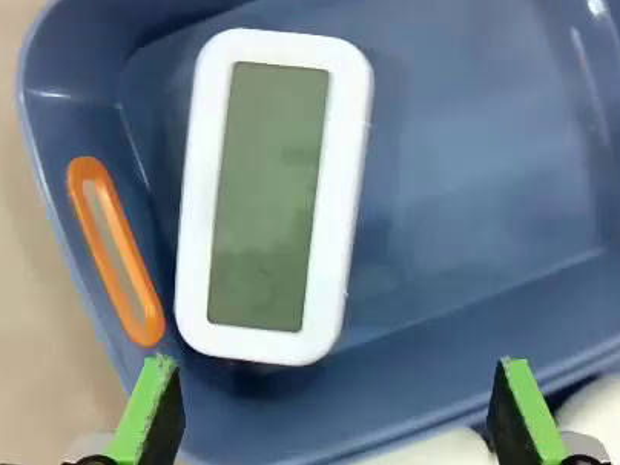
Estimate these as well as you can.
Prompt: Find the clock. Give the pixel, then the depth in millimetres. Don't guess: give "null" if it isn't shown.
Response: x=272, y=197, 221 millimeters

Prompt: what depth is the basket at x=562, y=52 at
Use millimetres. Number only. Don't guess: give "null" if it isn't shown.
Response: 257

